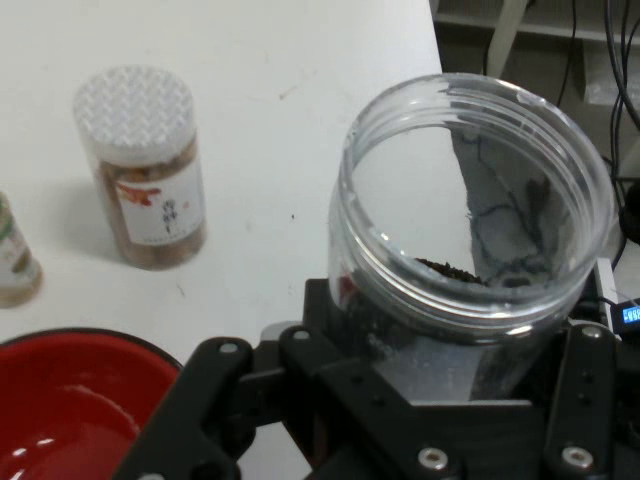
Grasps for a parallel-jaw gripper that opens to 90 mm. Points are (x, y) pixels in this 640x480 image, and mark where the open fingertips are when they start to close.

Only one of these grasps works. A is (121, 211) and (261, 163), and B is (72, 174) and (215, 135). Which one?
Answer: B

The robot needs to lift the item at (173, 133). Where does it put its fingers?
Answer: [[65, 154], [214, 132]]

